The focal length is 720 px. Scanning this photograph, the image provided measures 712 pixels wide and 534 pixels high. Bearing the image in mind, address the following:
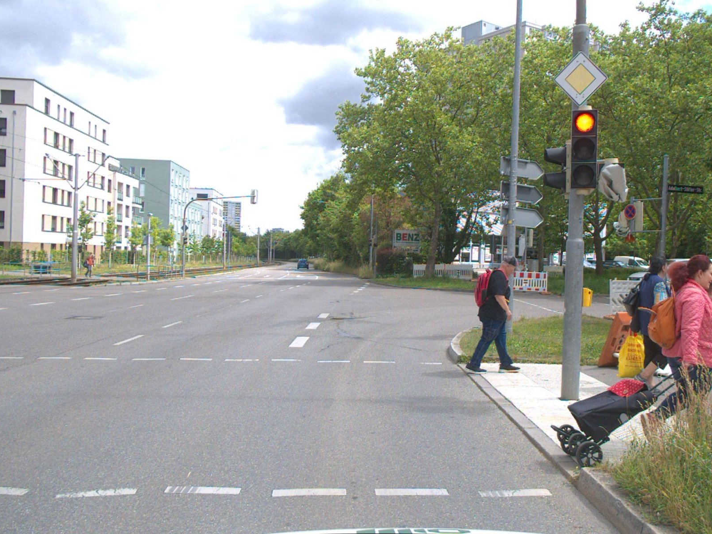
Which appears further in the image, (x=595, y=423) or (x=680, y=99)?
(x=680, y=99)

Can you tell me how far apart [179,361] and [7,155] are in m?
68.6

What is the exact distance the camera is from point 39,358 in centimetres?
1086

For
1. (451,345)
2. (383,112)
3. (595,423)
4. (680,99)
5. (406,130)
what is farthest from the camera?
(383,112)

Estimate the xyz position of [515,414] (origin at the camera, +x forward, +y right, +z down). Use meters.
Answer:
(7.17, 1.60, 1.41)

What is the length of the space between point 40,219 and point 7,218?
4050 millimetres

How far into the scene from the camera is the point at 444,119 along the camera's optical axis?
131ft

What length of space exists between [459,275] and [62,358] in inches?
1552

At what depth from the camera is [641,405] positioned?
5190 mm

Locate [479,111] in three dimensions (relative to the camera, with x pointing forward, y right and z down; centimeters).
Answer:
(4472, 774, -929)

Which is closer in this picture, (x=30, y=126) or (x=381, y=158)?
(x=381, y=158)

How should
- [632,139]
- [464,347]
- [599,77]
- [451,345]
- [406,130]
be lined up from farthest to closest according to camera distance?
[406,130] > [632,139] > [451,345] > [464,347] > [599,77]

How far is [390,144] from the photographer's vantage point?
42841mm

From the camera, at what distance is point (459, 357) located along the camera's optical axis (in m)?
11.0

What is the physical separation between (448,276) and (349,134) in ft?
36.3

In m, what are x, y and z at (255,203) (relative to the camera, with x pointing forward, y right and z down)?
(53.07, -7.37, -4.46)

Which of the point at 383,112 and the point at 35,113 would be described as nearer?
the point at 383,112

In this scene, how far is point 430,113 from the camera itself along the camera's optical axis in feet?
138

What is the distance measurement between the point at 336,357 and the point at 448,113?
1288 inches

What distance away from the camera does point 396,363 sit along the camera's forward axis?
1083 cm

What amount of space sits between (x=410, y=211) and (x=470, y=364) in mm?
39378

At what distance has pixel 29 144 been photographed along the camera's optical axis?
71.5 metres

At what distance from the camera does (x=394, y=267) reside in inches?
2150
